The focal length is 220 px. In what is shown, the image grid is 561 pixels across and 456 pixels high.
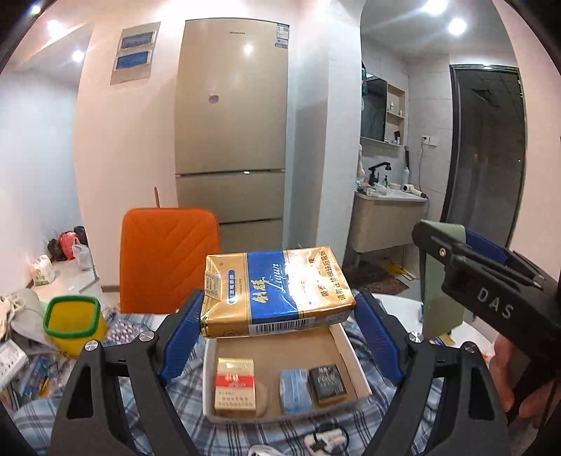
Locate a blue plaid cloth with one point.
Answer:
(186, 426)

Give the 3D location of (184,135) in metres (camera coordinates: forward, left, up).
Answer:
(0.806, 0.415, 0.428)

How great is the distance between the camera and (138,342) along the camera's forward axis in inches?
2.37

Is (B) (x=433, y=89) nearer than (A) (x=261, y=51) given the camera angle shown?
No

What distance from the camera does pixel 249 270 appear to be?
12.4 centimetres

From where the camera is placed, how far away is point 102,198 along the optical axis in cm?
116.1

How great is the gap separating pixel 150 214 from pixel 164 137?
92.8 cm

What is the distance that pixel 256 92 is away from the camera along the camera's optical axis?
823 mm

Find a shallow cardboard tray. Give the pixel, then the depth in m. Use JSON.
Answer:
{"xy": [345, 354], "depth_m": 0.329}

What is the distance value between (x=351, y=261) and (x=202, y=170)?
5.363 ft

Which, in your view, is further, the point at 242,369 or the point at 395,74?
the point at 395,74

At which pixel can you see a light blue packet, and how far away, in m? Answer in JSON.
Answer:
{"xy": [295, 391], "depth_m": 0.257}

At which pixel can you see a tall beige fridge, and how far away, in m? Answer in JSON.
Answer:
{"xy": [231, 123], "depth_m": 0.850}

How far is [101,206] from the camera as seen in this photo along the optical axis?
117.6 cm

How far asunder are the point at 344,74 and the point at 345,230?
98.7cm

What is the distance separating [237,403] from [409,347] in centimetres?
26.4

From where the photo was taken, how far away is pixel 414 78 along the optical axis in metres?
1.434

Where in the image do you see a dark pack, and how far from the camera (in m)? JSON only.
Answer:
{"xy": [328, 384], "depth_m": 0.271}

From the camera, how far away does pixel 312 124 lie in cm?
120.7

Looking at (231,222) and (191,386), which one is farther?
(231,222)

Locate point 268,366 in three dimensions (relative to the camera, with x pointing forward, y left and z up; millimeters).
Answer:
(321, 19, -228)

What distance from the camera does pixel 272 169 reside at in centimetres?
100.3
